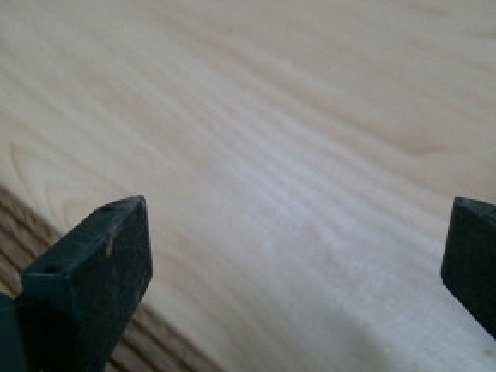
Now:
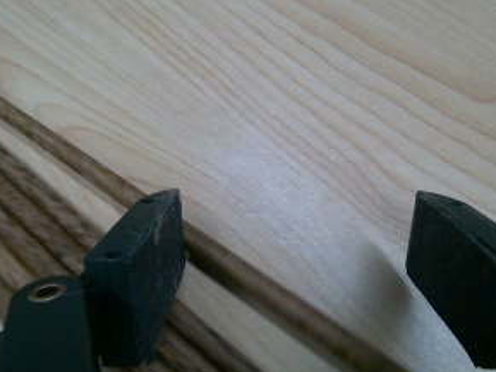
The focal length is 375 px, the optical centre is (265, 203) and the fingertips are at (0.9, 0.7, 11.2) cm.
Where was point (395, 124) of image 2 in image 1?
[339, 181]
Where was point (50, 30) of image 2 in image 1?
[57, 120]
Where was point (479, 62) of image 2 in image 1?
[415, 118]
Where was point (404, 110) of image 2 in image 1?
[347, 167]
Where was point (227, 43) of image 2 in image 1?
[199, 120]
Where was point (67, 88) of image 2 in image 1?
[70, 169]
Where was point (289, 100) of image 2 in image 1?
[249, 165]
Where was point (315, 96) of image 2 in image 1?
[271, 160]
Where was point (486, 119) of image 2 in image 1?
[419, 169]
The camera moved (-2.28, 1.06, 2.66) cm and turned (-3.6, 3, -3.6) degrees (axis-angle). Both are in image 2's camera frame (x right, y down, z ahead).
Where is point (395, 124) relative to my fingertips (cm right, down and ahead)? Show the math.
Same point in image 1: (339, 181)
Lens distortion: small
Corrected for the turn = (339, 181) rotated by (3.6, -3, 3.6) degrees = (321, 162)
Parallax in x = 321 - 395 = -74 px
Pixels from centre = 321 - 265 = 56 px
Depth = (focal length * move right - pixels from centre * move ahead) / parallax = (375 * (-2.28) - 56 * 2.66) / (-74) = (-855 - 148.96) / (-74) = -1003.96 / (-74) = 13.6 cm
Right of the camera = (x - centre x) * depth / focal length = (395 - 265) * 13.6 / 375 = 4.7 cm
Down from the camera = (y - centre y) * depth / focal length = (124 - 203) * 13.6 / 375 = -2.9 cm
From the fingertips = (right, down, depth) - fingertips = (4.7, -2.9, 13.6) - (0.9, 0.7, 11.2) = (3.8, -3.6, 2.4) cm
Would closing now pinch that exact spot? no
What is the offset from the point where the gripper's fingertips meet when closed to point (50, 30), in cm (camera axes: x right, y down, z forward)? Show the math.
Same point in image 1: (57, 120)
Lens distortion: small
Corrected for the turn = (57, 120) rotated by (3.6, -3, 3.6) degrees = (33, 78)
Parallax in y = 78 - 30 = 48 px
Pixels from centre = 78 - 203 = -125 px
Depth = (focal length * move down - pixels from centre * move ahead) / parallax = (375 * 1.06 - (-125) * 2.66) / 48 = (397.5 - (-332.5)) / 48 = 730 / 48 = 15.2 cm
Right of the camera = (x - centre x) * depth / focal length = (50 - 265) * 15.2 / 375 = -8.7 cm
Down from the camera = (y - centre y) * depth / focal length = (30 - 203) * 15.2 / 375 = -7.0 cm
From the fingertips = (right, down, depth) - fingertips = (-8.7, -7.0, 15.2) - (0.9, 0.7, 11.2) = (-9.6, -7.7, 4.0) cm
Would closing now pinch that exact spot? no
